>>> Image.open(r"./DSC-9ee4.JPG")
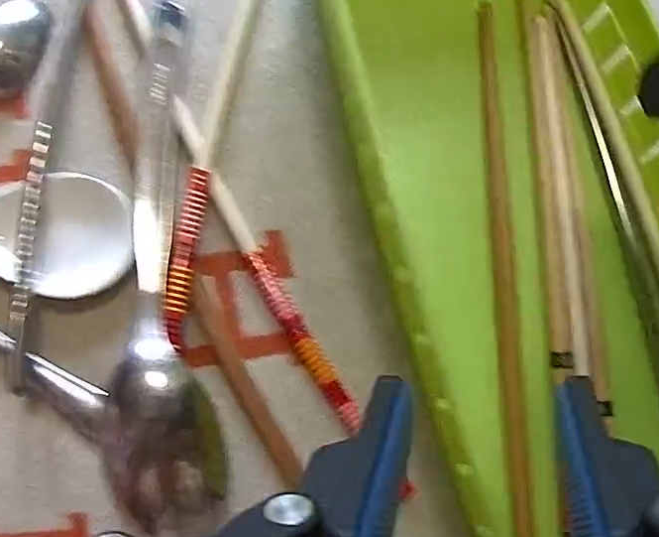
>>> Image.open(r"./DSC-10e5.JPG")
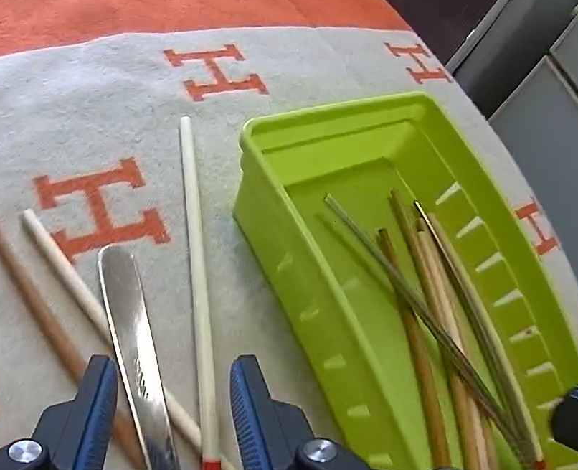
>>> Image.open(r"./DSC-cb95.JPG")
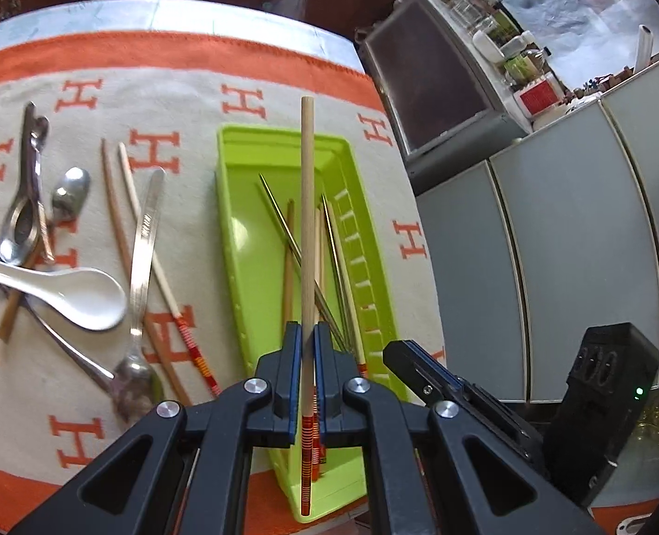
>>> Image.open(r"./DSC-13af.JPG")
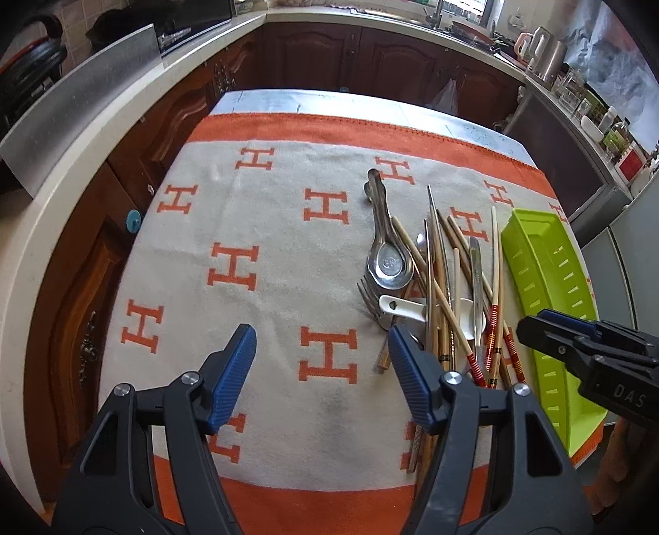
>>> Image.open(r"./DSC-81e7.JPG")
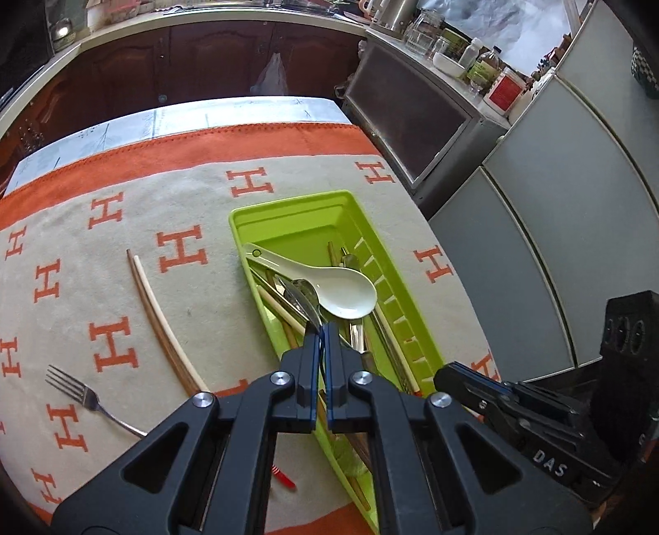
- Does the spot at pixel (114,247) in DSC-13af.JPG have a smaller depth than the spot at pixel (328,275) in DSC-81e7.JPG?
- no
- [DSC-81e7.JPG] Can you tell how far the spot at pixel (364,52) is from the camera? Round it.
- 29 in
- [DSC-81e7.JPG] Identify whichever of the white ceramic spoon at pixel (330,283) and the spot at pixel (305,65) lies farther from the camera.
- the spot at pixel (305,65)
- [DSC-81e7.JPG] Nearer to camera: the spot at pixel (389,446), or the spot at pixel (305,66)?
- the spot at pixel (389,446)
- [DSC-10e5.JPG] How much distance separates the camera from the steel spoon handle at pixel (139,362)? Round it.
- 6 in
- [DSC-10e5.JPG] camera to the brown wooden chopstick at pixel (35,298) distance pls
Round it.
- 5 in
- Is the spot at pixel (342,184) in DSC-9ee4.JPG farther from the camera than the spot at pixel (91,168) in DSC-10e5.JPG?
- yes
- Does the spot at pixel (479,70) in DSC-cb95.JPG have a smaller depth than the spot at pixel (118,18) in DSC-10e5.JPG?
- no
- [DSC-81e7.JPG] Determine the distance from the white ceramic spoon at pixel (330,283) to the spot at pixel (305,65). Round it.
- 38 in
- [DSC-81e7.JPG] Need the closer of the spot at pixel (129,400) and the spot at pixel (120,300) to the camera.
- the spot at pixel (129,400)
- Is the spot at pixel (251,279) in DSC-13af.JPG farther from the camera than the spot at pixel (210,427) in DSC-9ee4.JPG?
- yes
